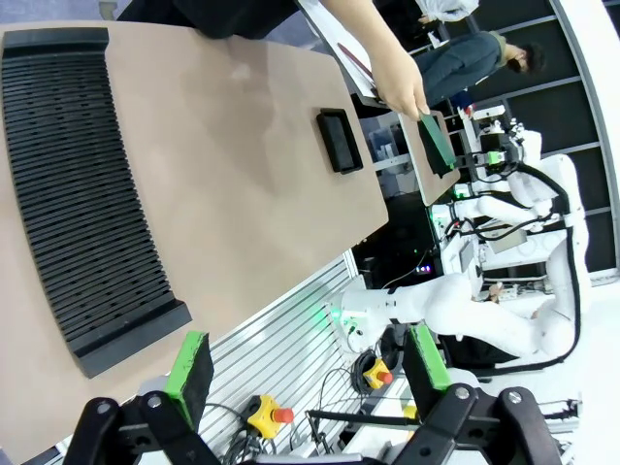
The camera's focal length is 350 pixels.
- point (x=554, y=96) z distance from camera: 137.5 in.
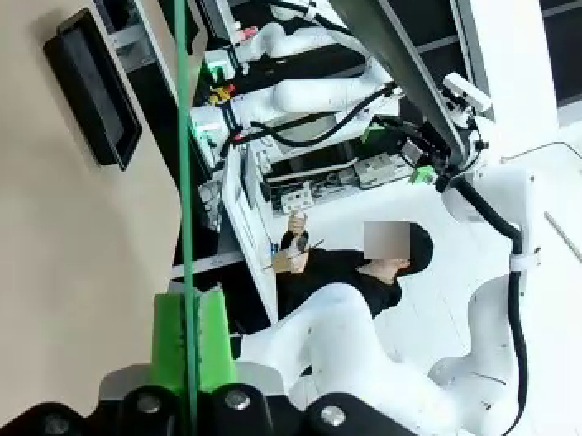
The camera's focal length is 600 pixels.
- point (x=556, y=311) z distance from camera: 129.4 in.
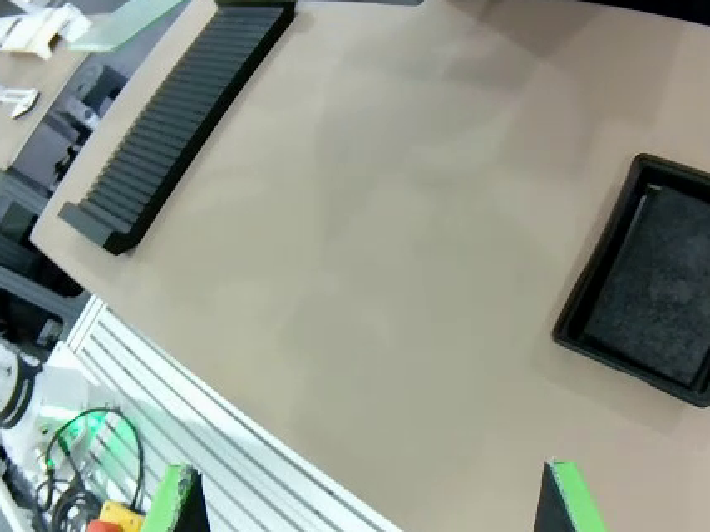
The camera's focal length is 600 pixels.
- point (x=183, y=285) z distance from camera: 28.7 in.
